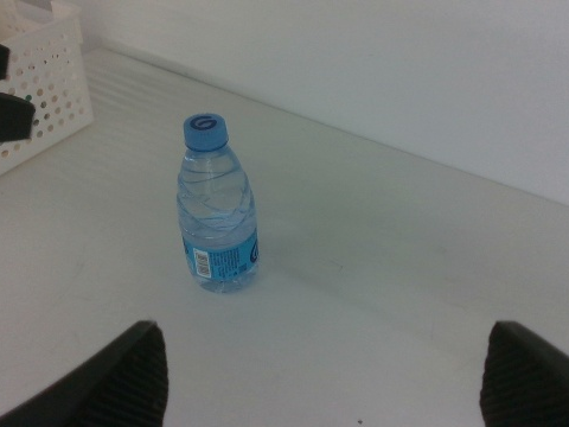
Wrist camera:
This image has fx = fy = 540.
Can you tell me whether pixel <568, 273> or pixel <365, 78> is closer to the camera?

The closer one is pixel <568, 273>.

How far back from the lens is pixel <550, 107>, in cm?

It's roughly 52.4 cm from the lens.

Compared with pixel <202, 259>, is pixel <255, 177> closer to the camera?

nope

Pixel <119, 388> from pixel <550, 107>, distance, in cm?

Roughly 53.7 cm in a straight line.

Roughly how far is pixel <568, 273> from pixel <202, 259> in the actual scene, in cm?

That's roughly 34.0 cm.

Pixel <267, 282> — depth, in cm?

Estimated at 50.1 cm.

